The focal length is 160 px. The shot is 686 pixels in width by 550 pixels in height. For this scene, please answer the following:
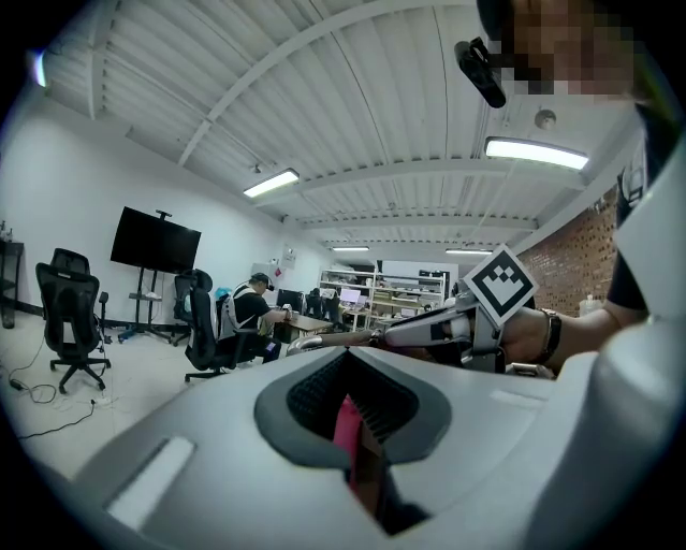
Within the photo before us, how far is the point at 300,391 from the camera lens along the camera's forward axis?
0.065 m

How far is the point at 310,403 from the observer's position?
7.1 centimetres

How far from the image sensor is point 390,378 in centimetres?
6.8

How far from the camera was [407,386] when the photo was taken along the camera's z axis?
2.36 inches

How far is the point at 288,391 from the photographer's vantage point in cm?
5.9

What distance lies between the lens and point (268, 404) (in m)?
0.051

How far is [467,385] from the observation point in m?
0.053

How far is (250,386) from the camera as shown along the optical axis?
0.060 m

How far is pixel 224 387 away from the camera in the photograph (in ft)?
0.182
